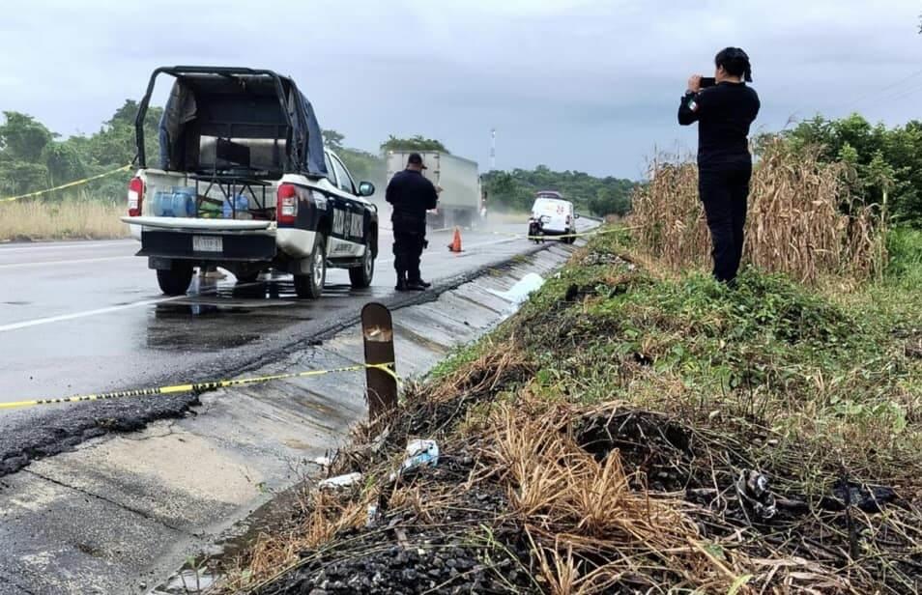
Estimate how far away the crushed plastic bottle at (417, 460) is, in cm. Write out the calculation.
Opposite edges: (390, 475), (438, 459)
True size ≈ 20.3 cm
Apparent size = sqrt((438 - 390)^2 + (475 - 459)^2) = 51 px
Focal length ≈ 910 px
Distance from the camera = focal length * true size / apparent size = 910 * 20.3 / 51 = 362.2 cm
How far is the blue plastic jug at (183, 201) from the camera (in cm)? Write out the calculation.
Opposite edges: (185, 186), (185, 217)
True size ≈ 35.5 cm
Apparent size = 217 - 186 = 31 px
Distance from the camera = focal length * true size / apparent size = 910 * 35.5 / 31 = 1042.1 cm
